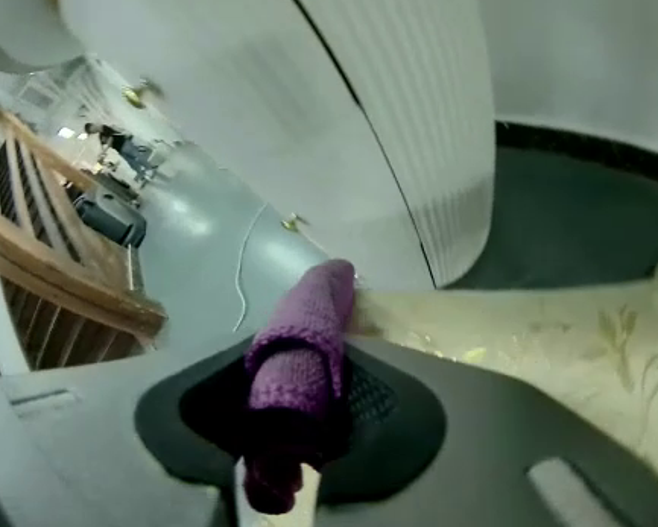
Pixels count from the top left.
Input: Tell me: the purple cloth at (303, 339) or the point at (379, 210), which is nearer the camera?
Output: The purple cloth at (303, 339)
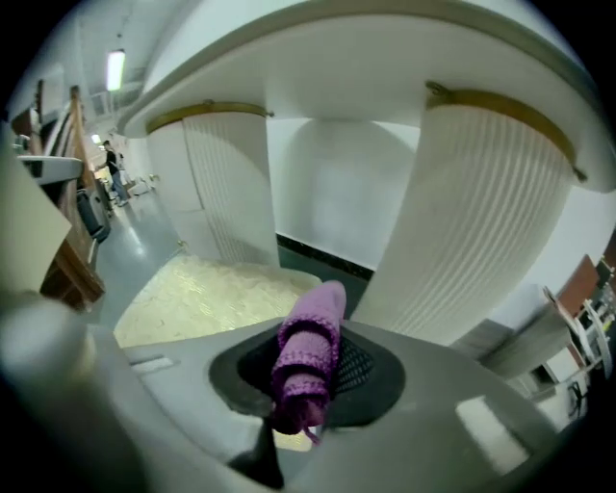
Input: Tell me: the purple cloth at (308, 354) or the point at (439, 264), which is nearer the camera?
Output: The purple cloth at (308, 354)
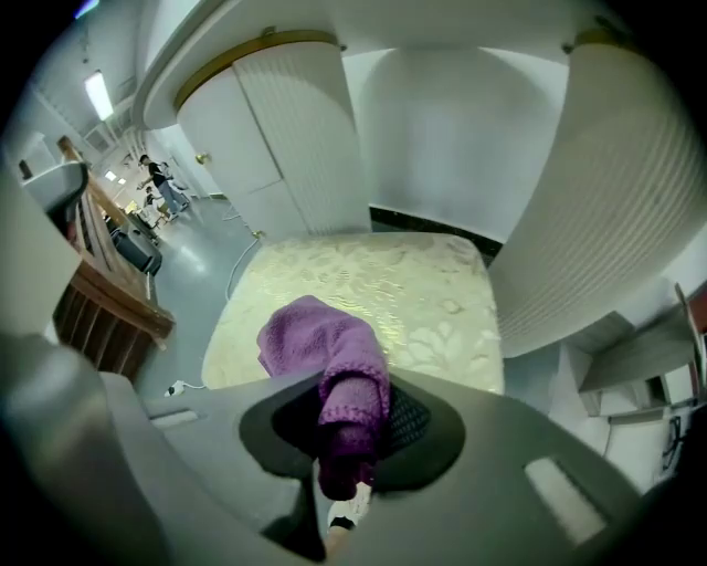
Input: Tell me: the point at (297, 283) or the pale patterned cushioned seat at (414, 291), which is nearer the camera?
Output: The pale patterned cushioned seat at (414, 291)
